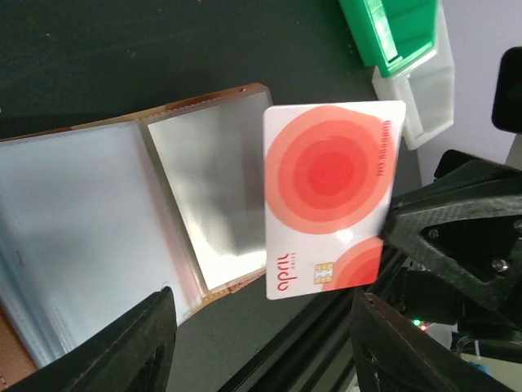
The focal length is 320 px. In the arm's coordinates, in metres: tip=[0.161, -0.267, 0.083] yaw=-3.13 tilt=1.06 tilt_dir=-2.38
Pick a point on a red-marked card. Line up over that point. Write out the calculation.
Red-marked card: pixel (330, 154)
Spot straight below the gripper: (147, 294)
Gap right in the image ~ 0.026 m
Gap up in the image ~ 0.053 m
Image right, in the arm's axes = (cos(yaw), sin(yaw)) = (cos(-3.13), sin(-3.13)) = (-1.000, -0.012)
Image up, in the arm's axes = (-sin(yaw), cos(yaw)) = (0.012, -1.000)
Move = gap right * image right + gap up * image up = 0.026 * (-1.000, -0.012) + 0.053 * (0.012, -1.000) = (-0.025, -0.053) m
Target = tip + move = (0.161, -0.267) + (-0.025, -0.053) = (0.136, -0.320) m
Distance to move = sqrt((-0.025)**2 + (-0.053)**2) = 0.059 m
Lined up before the move (within 0.02 m)? 0.059 >= 0.02, so no
